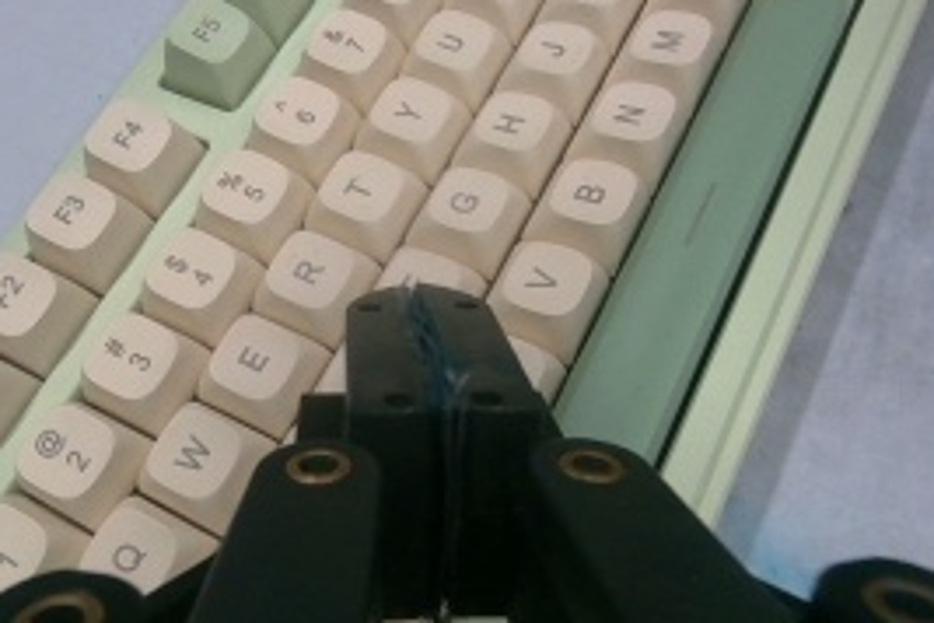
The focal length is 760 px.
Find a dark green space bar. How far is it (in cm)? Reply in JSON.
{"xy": [641, 358], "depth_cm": 11.9}
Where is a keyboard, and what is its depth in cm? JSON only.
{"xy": [568, 148], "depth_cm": 13.9}
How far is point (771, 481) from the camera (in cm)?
13.5
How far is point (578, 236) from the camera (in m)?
0.129
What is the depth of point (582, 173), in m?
0.133
